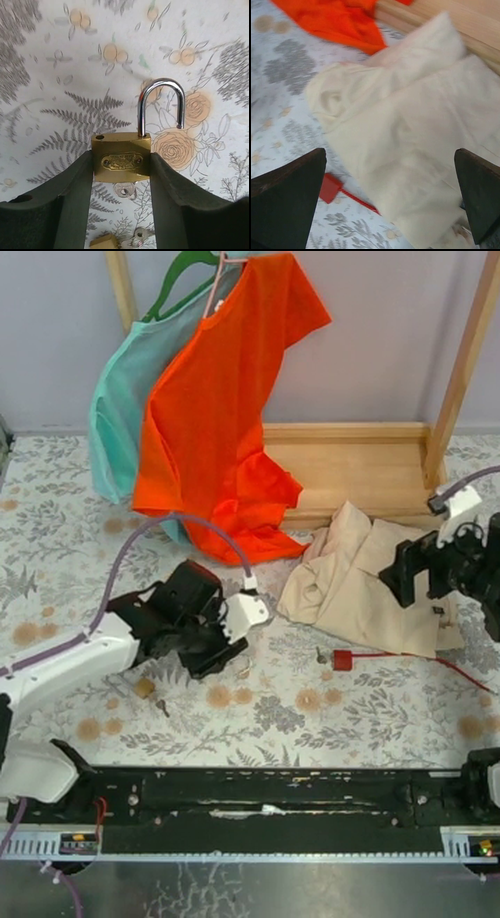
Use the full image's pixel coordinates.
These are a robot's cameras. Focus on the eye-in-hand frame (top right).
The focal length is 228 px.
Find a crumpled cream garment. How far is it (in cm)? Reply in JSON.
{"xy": [418, 138], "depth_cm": 26.9}
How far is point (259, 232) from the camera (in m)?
0.08
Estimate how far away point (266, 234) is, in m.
0.08
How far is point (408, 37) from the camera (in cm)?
29.9
